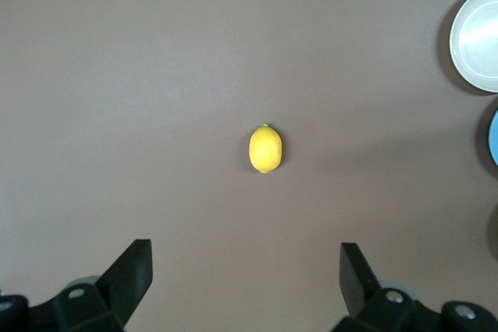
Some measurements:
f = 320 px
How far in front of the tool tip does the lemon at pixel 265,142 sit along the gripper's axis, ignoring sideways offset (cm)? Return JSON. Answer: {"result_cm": 42}
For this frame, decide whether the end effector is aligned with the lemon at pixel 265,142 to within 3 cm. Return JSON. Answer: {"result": true}
